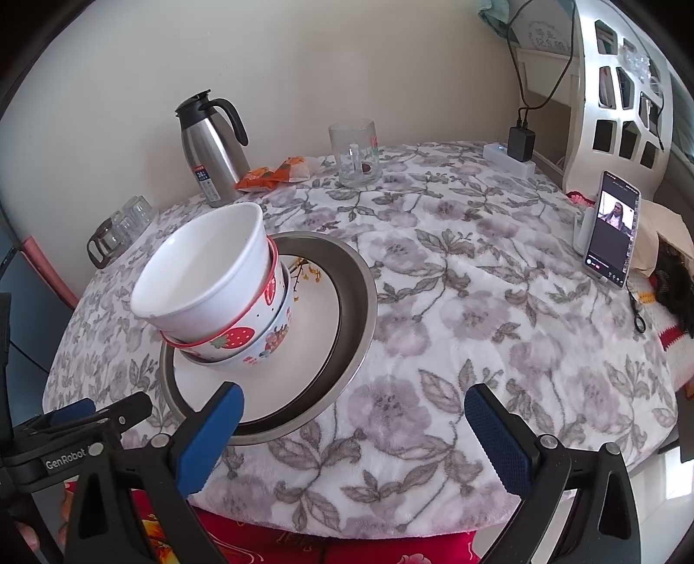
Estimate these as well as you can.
From the viewpoint of this photo, the point at (490, 345) is 22.9 cm away.
The point at (139, 411) has a depth from the camera of 12.4 cm.
distance from the point at (204, 260) to the point at (139, 411) is roughly 13.8 cm
As the crow flies, the point at (469, 262) to the point at (565, 263) is 13.8 cm.
Seen from the camera, the point at (469, 262) lies at a depth of 29.4 cm.
The camera sees the point at (204, 260) at a depth of 20.7 cm.
